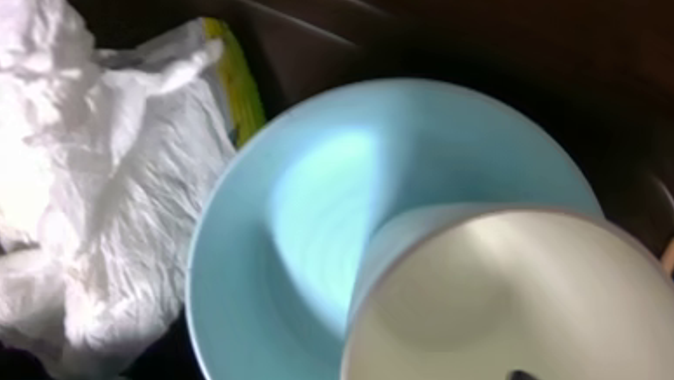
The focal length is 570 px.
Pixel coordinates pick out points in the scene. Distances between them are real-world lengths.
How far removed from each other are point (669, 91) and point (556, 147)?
7.9 cm

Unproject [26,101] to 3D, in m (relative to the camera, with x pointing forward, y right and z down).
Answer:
(0.148, -0.083, -0.024)

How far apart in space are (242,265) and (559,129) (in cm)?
12.0

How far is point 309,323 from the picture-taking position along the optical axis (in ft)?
0.661

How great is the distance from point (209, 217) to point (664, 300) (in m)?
0.112

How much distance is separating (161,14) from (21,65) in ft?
0.200

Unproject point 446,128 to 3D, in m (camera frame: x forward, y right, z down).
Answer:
(0.163, 0.031, -0.017)

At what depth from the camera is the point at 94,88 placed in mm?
145

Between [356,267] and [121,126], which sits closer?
[121,126]

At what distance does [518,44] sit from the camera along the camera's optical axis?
0.666 ft

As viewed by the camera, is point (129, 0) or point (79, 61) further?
point (129, 0)

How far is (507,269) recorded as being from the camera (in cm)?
19.1

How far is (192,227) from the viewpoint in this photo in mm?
172

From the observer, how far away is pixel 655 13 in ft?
0.664

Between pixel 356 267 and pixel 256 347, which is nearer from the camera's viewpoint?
pixel 256 347

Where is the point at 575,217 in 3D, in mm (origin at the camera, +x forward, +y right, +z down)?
(116, 48, 6)

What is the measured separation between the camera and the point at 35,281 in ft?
0.595

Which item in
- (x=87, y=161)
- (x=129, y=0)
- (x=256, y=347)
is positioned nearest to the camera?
(x=87, y=161)

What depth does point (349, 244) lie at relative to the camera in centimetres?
19.6

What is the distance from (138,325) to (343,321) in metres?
0.071

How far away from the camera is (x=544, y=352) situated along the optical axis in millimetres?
169

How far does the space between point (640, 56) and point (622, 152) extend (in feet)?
0.110

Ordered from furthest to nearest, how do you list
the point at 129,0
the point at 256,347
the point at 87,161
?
the point at 129,0 > the point at 256,347 > the point at 87,161
